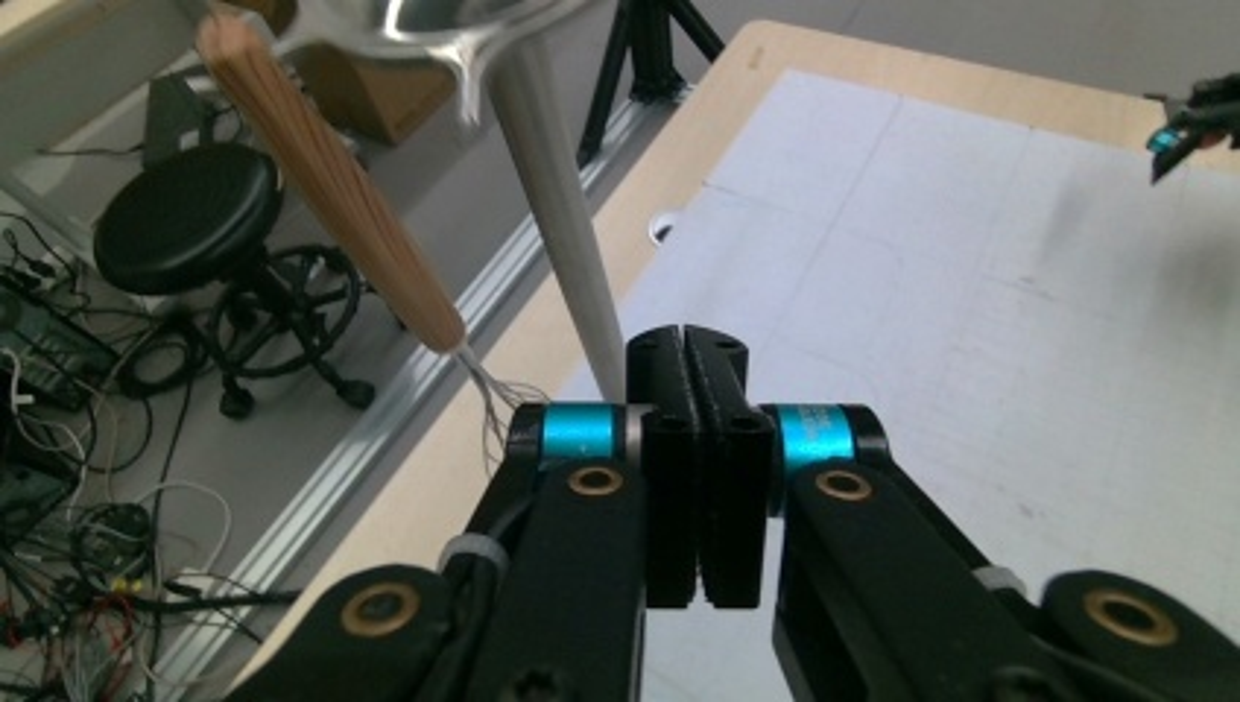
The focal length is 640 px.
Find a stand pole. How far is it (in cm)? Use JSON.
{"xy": [562, 250], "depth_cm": 22.3}
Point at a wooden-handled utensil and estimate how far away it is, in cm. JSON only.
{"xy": [329, 182], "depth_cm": 14.9}
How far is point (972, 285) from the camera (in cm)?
52.6
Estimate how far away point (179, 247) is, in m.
0.972
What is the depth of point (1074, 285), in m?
0.514
